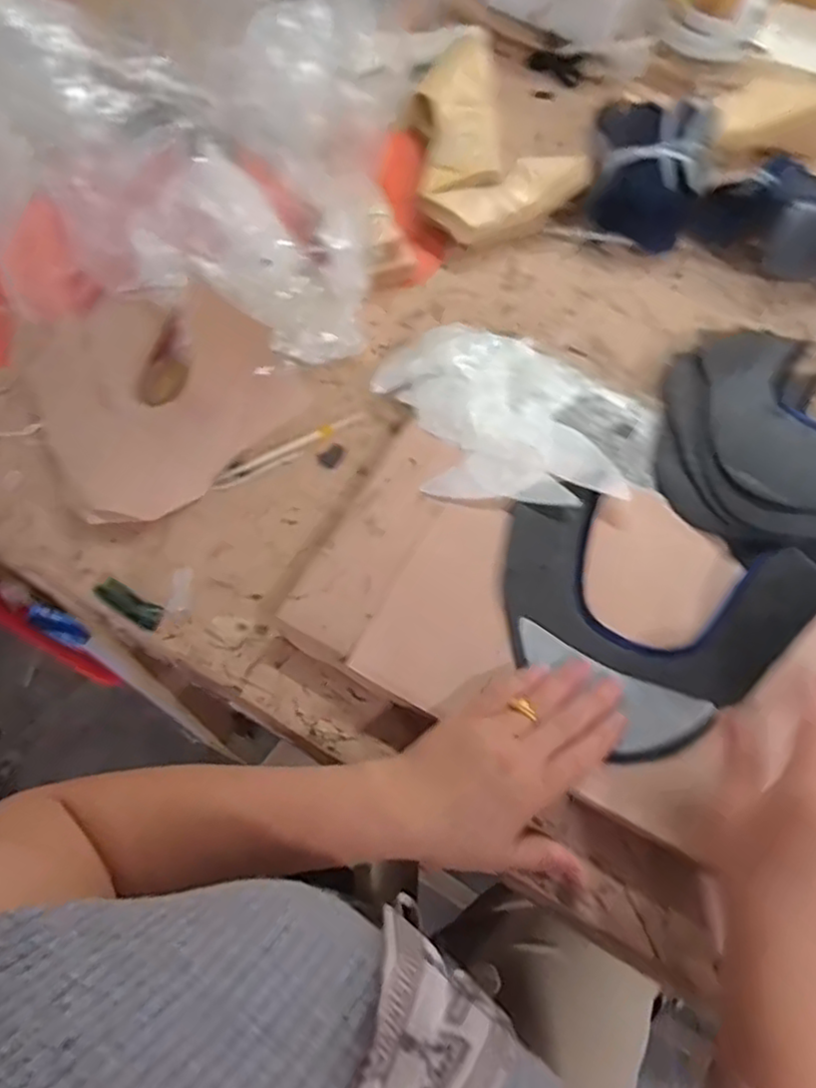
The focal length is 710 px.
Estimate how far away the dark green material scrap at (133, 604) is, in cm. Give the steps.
Opposite edges: (96, 585), (160, 623)
Actual span ≈ 5.2 cm
Span in the image = √((160 - 96)² + (623 - 585)²) = 74 px
Distance = focal length × actual span / span in the image = 710 × 5.2 / 74 = 49.9 cm
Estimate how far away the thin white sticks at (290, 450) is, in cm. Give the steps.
Opposite edges: (215, 483), (367, 417)
Actual span ≈ 13.0 cm
Span in the image = √((367 - 215)² + (483 - 417)²) = 166 px
Distance = focal length × actual span / span in the image = 710 × 13.0 / 166 = 55.6 cm
